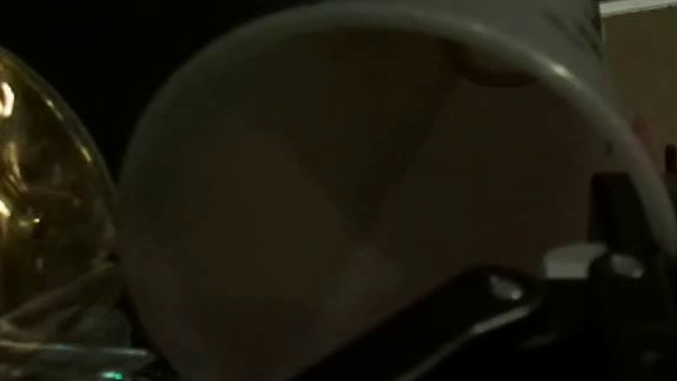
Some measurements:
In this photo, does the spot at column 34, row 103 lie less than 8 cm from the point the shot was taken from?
no

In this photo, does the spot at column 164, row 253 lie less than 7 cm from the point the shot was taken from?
no

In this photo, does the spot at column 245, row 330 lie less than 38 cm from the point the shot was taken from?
yes

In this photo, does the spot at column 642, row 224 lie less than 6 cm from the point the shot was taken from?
no

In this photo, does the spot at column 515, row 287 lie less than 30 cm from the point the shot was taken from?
yes

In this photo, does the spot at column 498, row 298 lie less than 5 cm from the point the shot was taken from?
no

